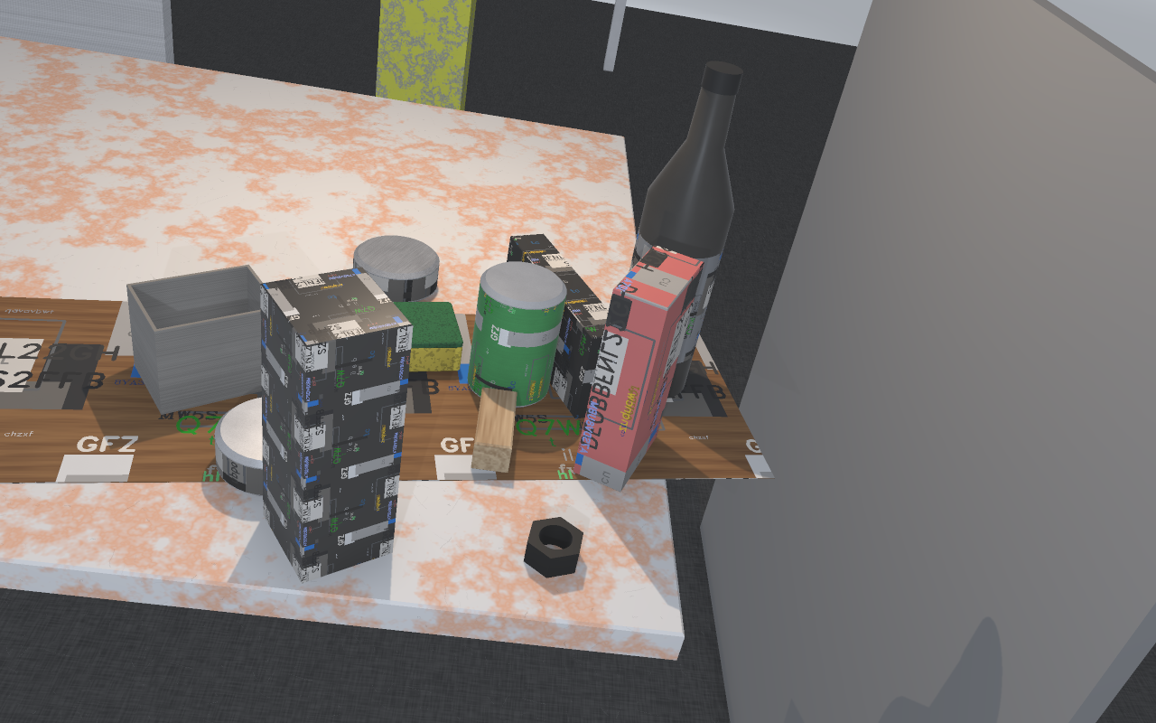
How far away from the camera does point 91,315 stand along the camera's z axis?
0.876m

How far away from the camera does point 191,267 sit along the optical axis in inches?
38.15

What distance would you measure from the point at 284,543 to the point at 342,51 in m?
3.440

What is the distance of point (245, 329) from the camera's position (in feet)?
2.580

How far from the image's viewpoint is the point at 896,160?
1200 mm

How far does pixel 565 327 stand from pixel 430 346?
12.2 cm

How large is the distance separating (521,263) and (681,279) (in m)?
0.174

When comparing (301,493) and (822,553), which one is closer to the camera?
(301,493)

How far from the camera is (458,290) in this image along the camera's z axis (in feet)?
3.340

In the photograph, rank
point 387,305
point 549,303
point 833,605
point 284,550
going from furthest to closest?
point 833,605 → point 549,303 → point 284,550 → point 387,305

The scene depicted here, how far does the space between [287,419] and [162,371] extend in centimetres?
20.3

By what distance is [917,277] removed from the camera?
1097mm

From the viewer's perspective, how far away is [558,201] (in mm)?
1235

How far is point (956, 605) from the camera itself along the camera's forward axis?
91.6cm

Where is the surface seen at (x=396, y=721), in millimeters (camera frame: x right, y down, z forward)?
(-268, 531, 1456)

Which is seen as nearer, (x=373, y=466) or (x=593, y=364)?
(x=373, y=466)

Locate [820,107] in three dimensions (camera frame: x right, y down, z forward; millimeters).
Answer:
(1035, -1081, 4213)
